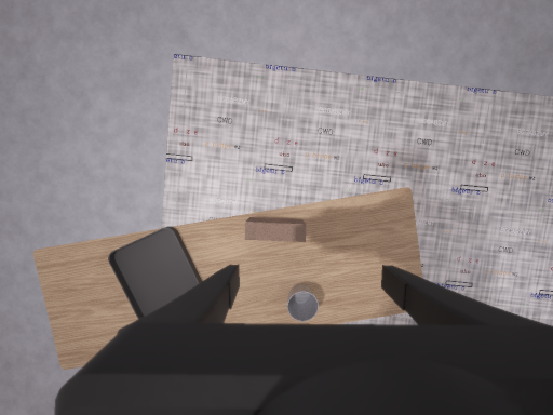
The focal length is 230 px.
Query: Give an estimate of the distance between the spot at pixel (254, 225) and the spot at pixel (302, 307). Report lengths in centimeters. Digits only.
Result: 16
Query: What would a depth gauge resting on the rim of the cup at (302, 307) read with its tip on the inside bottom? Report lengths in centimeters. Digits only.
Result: 4
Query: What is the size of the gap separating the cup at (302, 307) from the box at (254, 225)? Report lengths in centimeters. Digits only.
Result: 7
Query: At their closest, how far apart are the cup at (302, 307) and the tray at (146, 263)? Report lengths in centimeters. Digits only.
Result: 13
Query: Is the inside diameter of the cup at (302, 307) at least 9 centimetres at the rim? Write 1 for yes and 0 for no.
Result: 0
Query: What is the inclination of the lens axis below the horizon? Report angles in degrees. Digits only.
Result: 86
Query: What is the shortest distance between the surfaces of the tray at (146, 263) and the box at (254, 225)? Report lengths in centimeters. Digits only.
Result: 10
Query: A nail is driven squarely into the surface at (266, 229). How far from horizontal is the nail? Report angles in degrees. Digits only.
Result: 90
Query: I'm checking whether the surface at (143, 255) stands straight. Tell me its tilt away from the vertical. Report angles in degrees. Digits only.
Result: 90
